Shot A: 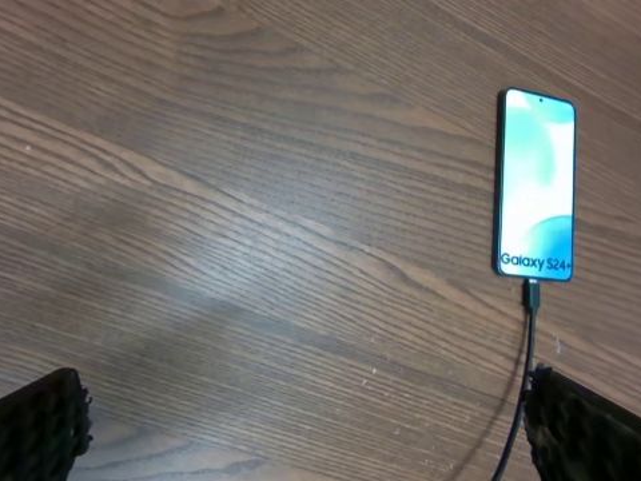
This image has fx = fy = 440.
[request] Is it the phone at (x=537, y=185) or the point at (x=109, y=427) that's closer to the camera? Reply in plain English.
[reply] The point at (x=109, y=427).
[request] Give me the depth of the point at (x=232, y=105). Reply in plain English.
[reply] About 11.7 inches.
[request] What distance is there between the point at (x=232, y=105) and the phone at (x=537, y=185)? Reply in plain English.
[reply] My estimate is 10.1 inches.
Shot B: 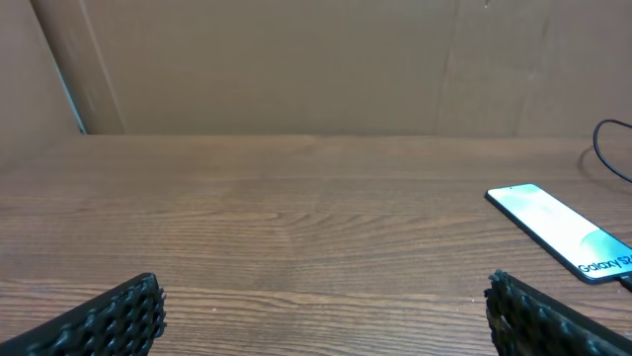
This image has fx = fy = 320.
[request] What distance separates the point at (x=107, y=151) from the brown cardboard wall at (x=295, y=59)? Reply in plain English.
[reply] The distance is about 15.2 inches.
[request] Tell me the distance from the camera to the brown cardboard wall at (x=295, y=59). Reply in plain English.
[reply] Around 22.6 inches.
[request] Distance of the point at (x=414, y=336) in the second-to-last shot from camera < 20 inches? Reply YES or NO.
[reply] YES
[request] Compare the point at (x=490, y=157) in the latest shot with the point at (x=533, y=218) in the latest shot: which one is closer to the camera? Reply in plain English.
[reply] It looks like the point at (x=533, y=218) in the latest shot is nearer.
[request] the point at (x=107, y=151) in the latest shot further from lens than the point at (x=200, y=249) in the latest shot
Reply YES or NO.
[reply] YES
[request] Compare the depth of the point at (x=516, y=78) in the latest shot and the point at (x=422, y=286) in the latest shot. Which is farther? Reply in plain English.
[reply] My answer is the point at (x=516, y=78) in the latest shot.
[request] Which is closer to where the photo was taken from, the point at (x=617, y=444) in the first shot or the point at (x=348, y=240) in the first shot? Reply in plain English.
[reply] That would be the point at (x=617, y=444) in the first shot.
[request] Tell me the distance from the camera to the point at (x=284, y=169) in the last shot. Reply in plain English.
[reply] About 19.9 inches from the camera.
